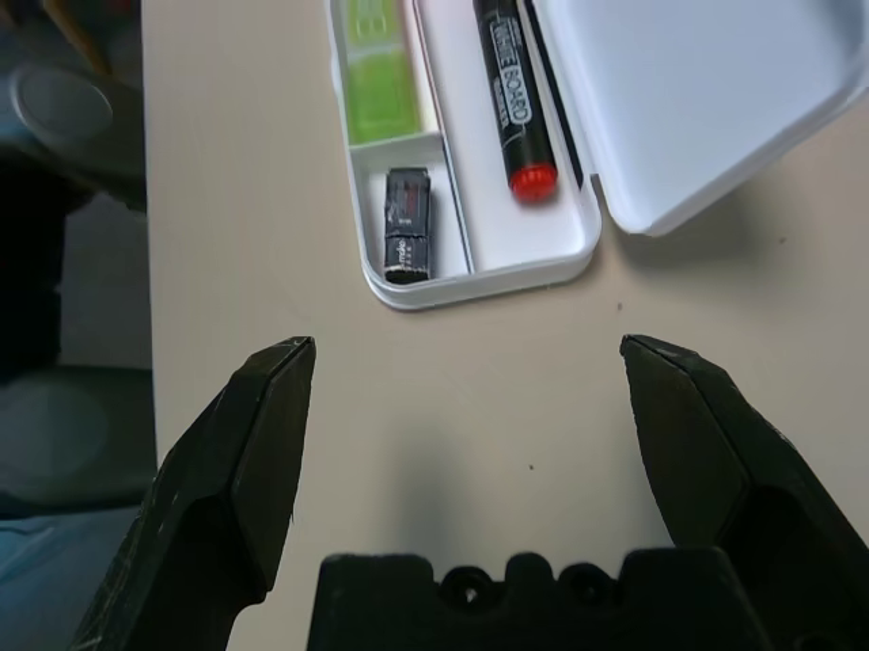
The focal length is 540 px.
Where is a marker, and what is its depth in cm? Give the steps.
Pixel: (530, 162)
Edge pixels: (493, 103), (539, 94)
Size in pixels = sqrt((539 - 493)**2 + (103 - 94)**2) = 47 px
Physical size ~ 1.7 cm
Depth = focal length * physical size / size in pixels = 540 * 1.7 / 47 = 19.5 cm
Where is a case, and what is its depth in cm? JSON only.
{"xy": [686, 94], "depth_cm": 16.4}
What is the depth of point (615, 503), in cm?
17.3
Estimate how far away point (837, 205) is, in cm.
19.7
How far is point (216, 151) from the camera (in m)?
0.222
